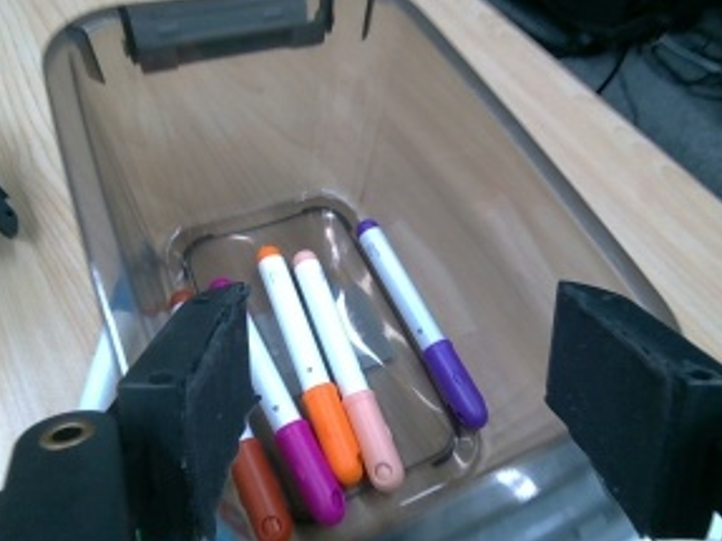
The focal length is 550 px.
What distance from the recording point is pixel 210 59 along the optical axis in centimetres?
25.7

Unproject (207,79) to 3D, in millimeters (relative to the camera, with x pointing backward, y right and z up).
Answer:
(-264, -74, 92)

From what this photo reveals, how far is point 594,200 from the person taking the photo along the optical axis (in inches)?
15.15

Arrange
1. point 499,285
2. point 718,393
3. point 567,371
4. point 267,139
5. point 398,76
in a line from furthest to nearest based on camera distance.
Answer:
point 267,139
point 398,76
point 499,285
point 567,371
point 718,393

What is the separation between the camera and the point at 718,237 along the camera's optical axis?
380 millimetres

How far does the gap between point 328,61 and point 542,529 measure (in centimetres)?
23.4

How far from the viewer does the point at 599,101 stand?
0.45 meters

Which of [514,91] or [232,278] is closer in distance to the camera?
[232,278]

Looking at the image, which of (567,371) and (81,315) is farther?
(81,315)

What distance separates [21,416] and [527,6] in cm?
171.5

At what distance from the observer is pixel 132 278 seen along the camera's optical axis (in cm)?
16.2

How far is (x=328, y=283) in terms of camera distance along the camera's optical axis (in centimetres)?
31.7

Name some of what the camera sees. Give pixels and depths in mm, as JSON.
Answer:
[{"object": "orange cap", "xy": [333, 434], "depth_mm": 250}, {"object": "purple cap", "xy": [454, 383], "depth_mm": 273}, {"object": "pink cap", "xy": [373, 436], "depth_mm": 250}, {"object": "red-orange cap", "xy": [257, 499], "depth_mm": 230}, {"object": "magenta cap", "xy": [308, 471], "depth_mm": 236}]

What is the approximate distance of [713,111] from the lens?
156.8 centimetres

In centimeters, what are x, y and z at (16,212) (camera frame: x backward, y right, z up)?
(-31.7, -20.2, 3.4)

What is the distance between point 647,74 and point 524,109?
1.47 metres

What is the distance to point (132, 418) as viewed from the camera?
0.07 m

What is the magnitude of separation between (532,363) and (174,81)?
9.27 inches
